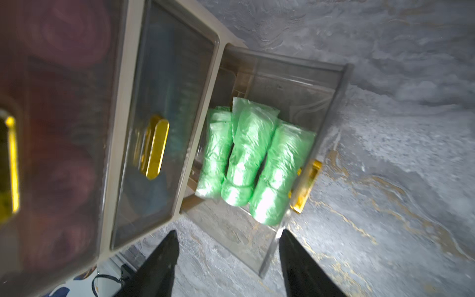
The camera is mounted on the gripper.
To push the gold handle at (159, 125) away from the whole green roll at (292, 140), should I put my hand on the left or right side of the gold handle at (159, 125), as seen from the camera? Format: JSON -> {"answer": "right"}
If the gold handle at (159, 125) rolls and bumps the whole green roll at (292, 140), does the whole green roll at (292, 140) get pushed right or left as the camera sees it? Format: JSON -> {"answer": "right"}
